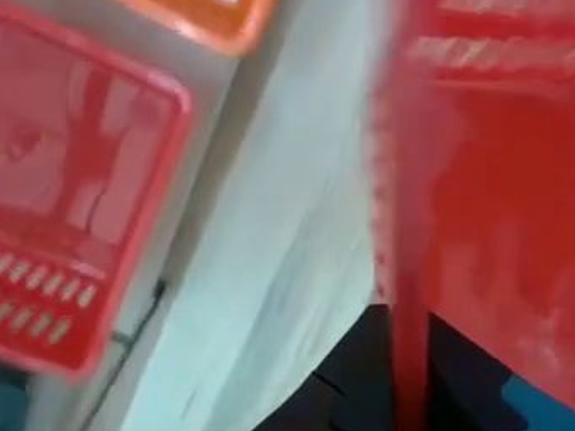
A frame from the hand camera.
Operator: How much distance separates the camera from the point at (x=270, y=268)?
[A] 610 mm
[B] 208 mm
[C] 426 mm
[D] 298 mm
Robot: [D]
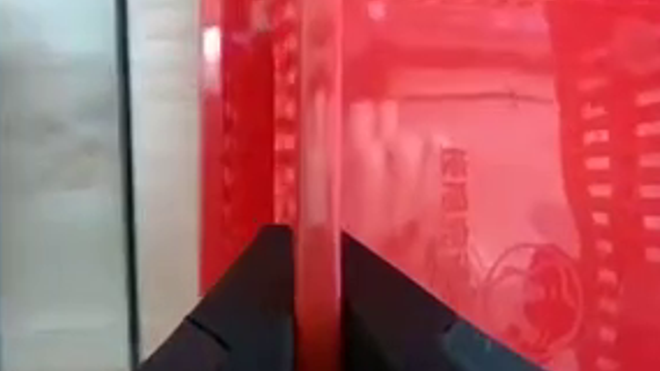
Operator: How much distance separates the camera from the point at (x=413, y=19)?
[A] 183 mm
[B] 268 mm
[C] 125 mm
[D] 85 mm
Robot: [A]
